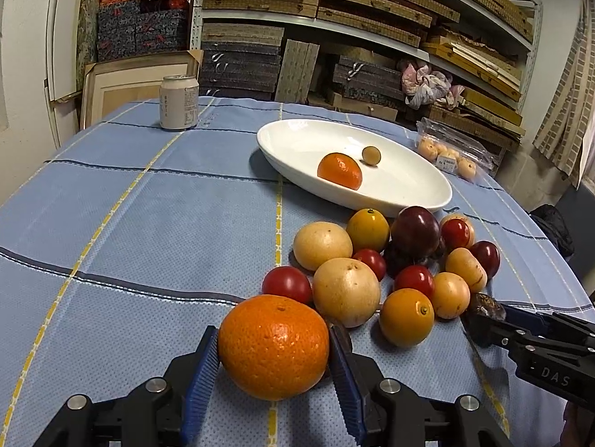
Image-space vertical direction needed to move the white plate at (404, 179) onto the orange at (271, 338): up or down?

down

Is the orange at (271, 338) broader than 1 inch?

Yes.

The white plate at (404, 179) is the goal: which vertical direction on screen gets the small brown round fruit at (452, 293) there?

up

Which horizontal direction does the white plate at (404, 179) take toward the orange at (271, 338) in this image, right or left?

left

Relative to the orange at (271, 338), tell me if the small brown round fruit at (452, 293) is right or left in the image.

right

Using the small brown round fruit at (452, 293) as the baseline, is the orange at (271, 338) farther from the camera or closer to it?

closer

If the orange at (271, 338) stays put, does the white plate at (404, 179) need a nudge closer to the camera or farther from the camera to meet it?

closer

